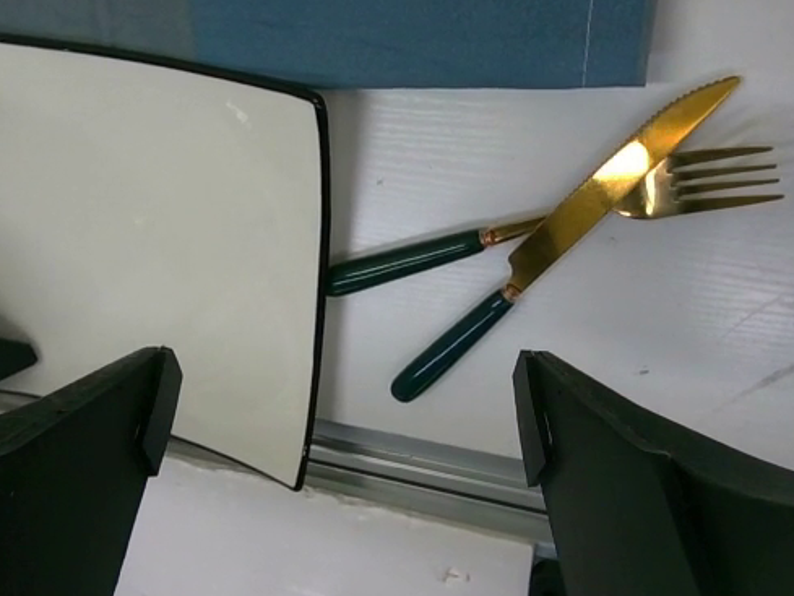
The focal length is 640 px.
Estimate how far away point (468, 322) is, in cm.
28.9
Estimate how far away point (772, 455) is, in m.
0.269
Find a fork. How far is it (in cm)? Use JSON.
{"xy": [435, 252], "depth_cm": 28.1}
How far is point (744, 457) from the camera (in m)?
0.086
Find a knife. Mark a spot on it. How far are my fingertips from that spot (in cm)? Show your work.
Where the fingertips would meet: at (343, 363), depth ≈ 14.9 cm
Knife: at (460, 343), depth ≈ 29.4 cm
Ahead = object depth - fingertip depth = 29.4 - 14.9 = 14.5 cm
Right of the fingertips ≈ 4.8 cm
Down from the fingertips ≈ 1.0 cm
Distance = √(ahead² + right² + down²) = √(14.5² + 4.8² + 1.0²) = 15.3 cm
